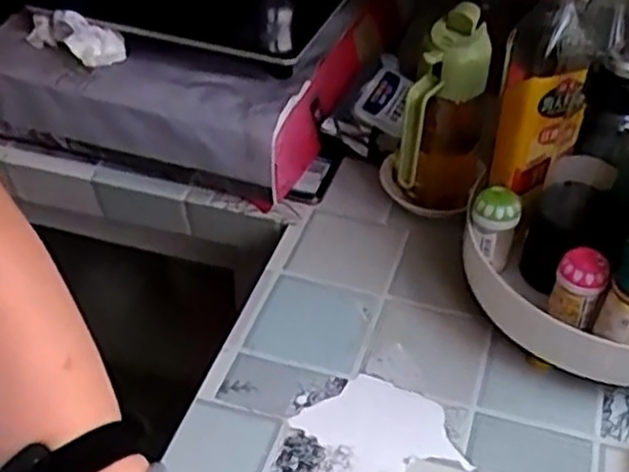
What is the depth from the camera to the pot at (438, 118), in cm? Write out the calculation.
Edge pixels: (460, 2), (431, 210)
Real span across the view ≈ 18.6 cm
Apparent span = √((460 - 431)² + (210 - 2)²) = 210 px
Focal length ≈ 750 px
Distance = focal length × real span / apparent span = 750 × 18.6 / 210 = 66.4 cm
